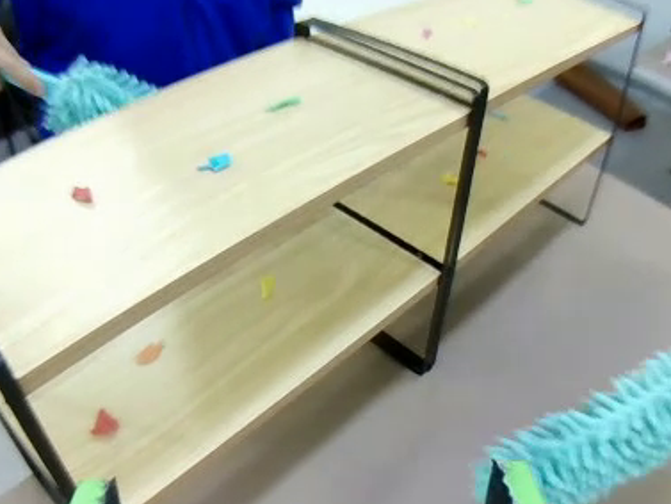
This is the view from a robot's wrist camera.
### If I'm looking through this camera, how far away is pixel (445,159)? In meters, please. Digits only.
0.79

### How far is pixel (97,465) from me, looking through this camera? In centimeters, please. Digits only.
45

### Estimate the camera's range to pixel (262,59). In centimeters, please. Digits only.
57

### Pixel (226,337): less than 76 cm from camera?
yes

